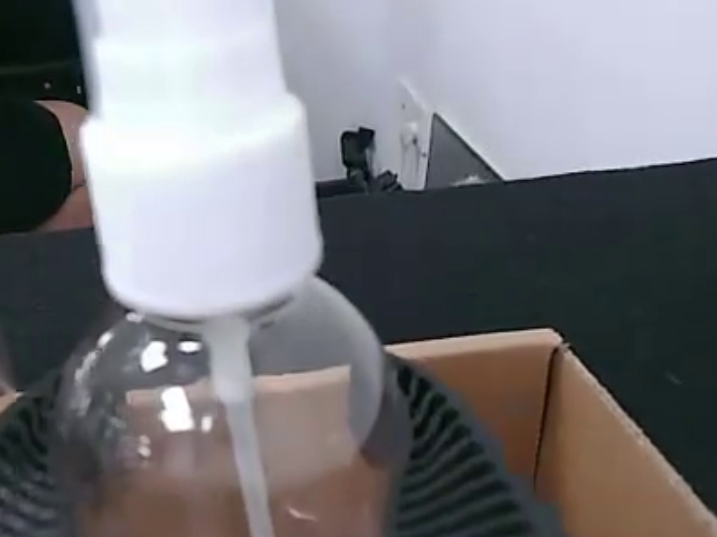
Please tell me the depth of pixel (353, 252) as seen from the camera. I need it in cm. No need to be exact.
29 cm
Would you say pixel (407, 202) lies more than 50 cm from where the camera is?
Nope
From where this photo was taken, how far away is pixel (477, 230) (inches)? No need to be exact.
12 in
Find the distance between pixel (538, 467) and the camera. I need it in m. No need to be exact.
0.18 m
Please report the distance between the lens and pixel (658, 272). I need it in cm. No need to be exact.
28 cm
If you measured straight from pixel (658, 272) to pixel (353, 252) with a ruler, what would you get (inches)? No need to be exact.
4 in
